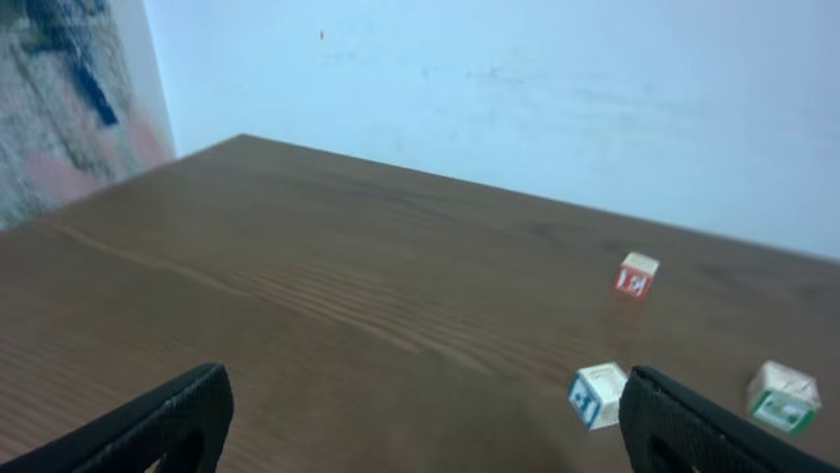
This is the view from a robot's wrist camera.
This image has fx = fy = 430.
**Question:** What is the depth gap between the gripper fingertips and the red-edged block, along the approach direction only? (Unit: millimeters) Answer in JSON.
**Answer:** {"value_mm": 292}

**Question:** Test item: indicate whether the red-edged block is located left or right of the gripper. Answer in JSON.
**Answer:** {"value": "right"}

